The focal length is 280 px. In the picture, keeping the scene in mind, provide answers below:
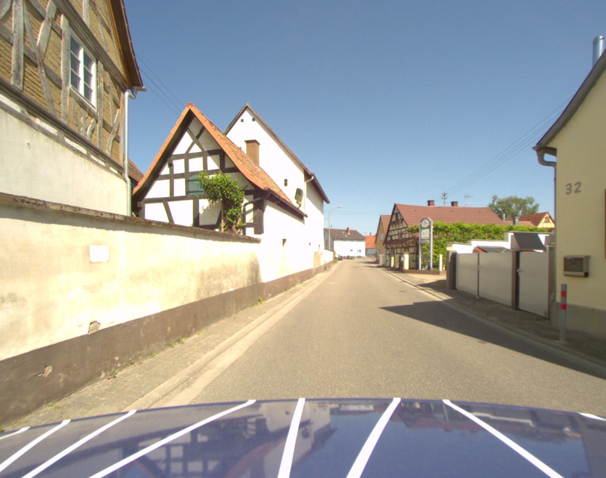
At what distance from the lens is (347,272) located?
1874 centimetres

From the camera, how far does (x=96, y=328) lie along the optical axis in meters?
3.11

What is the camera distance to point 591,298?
509 cm

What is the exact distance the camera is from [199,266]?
5.33 m

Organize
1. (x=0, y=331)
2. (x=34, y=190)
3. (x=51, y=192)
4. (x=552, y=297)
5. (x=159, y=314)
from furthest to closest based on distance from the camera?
(x=552, y=297) → (x=51, y=192) → (x=34, y=190) → (x=159, y=314) → (x=0, y=331)

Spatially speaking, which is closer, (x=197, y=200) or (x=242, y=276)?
(x=242, y=276)

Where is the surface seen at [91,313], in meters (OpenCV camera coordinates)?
(-2.35, 0.84, 3.07)

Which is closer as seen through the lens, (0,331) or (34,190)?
(0,331)

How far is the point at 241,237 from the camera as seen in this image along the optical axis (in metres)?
8.67

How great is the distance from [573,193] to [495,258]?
3.50m

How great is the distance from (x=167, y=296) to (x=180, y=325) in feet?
1.97

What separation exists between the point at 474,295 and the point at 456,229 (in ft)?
52.2

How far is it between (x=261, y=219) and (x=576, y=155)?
727cm

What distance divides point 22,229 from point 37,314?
78 cm

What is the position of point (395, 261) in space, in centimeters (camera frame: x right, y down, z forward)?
(907, 227, 2747)

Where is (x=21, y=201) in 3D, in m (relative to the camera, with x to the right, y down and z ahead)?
(-4.28, -0.55, 4.31)

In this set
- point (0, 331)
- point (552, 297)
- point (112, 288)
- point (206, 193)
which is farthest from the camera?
point (206, 193)

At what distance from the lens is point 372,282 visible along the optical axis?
13200 millimetres

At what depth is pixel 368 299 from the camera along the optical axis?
8.39m

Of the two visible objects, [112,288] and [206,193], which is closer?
[112,288]

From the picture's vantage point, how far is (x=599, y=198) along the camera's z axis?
16.6ft

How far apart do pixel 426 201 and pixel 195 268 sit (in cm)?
3201

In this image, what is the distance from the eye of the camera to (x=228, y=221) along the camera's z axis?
8525 millimetres
